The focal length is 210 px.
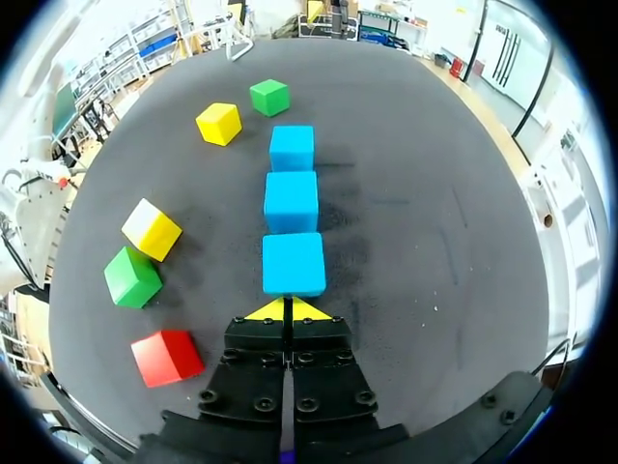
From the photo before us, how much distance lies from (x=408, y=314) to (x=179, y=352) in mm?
141

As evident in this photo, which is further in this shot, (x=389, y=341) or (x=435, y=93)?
(x=435, y=93)

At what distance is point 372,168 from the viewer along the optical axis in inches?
6.20

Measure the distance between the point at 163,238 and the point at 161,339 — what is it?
2.79 inches

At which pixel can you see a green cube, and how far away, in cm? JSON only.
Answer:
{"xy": [132, 276], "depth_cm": 9.4}

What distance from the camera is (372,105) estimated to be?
202 millimetres

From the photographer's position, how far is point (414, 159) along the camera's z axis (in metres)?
0.16

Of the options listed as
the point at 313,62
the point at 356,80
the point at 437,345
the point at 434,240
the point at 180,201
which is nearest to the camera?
the point at 437,345

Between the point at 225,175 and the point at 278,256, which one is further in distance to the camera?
the point at 225,175

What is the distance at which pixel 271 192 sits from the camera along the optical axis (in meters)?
0.12

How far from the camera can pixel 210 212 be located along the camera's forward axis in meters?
0.15

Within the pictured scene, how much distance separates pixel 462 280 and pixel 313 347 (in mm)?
126

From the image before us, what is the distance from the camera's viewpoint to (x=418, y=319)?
0.10 metres

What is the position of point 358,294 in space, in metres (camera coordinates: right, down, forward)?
(0.039, 0.042, 0.116)

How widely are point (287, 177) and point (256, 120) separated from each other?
11.5cm

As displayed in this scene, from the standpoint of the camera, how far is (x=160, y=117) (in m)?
0.22

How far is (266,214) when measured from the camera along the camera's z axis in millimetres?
112

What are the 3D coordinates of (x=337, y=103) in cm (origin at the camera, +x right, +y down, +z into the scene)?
(4.8, -14.0, 20.2)
